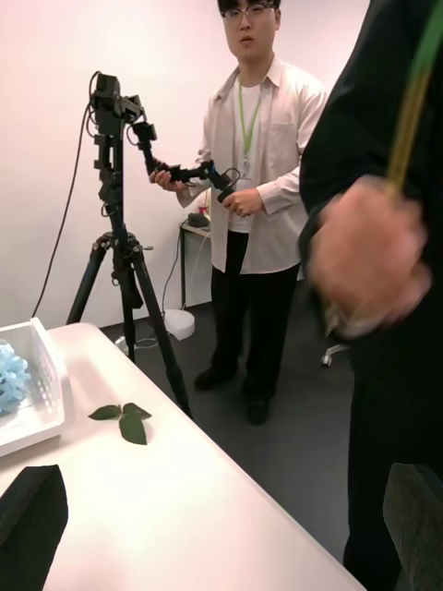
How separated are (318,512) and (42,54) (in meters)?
2.370

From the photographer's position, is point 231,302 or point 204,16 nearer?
point 231,302

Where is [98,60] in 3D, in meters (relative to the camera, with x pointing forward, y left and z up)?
(1.897, 0.626, 1.249)

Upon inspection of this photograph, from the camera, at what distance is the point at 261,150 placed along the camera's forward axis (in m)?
1.250

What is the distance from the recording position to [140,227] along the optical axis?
2.361m

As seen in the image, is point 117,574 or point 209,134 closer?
point 117,574

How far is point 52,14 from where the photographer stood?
173.0cm

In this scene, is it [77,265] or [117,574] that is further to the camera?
[77,265]

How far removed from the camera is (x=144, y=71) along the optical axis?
2.035 meters

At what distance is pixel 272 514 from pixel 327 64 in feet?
10.104

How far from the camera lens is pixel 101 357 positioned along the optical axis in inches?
34.01

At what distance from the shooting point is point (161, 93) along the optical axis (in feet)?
6.966

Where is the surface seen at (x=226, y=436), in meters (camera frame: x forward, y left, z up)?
(1.653, -0.045, -0.637)

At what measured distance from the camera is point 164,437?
0.627m

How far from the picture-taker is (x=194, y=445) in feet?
1.999

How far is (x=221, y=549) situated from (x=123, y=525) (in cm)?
13.3

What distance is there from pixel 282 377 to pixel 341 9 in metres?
2.644
